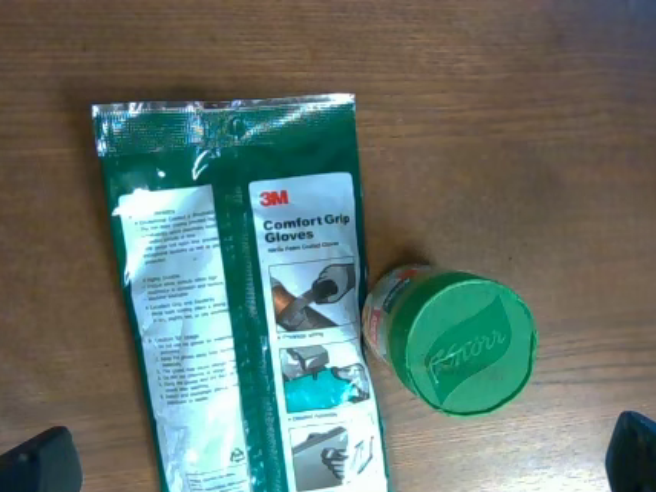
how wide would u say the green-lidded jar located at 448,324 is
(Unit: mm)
62 mm
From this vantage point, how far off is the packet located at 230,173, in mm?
273 mm
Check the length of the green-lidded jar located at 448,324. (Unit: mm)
91 mm
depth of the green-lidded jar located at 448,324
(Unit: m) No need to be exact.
0.22 m
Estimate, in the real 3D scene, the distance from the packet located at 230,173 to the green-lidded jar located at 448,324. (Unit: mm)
142 mm
